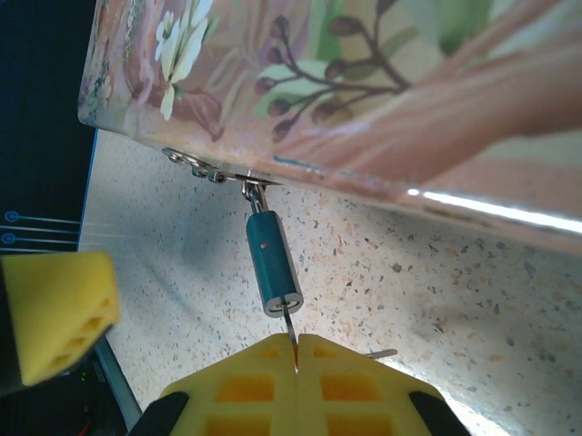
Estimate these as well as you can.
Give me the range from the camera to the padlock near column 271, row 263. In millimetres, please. 92 mm
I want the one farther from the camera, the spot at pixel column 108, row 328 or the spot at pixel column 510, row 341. The spot at pixel column 108, row 328
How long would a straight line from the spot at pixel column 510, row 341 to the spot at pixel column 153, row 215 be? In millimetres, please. 296 mm
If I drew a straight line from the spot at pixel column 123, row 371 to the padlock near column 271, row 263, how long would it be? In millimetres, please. 319 mm
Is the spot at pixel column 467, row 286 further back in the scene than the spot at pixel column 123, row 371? Nope
